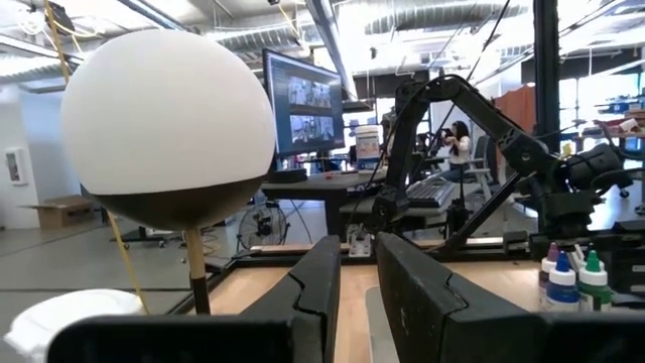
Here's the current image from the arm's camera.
**Is the gripper currently to the right of the blue-capped bottle @ column 562, row 293, so that it must move left?
a. Yes
b. No**
b. No

**Forward gap along the approach axis between gripper tips and the green-tipped bottle @ column 595, row 290?
a. 234 mm
b. 1733 mm
c. 890 mm
d. 457 mm**
a. 234 mm

**L/R offset to the green-tipped bottle @ column 595, row 290 from the tips?
a. 321 mm right
b. 321 mm left**
a. 321 mm right

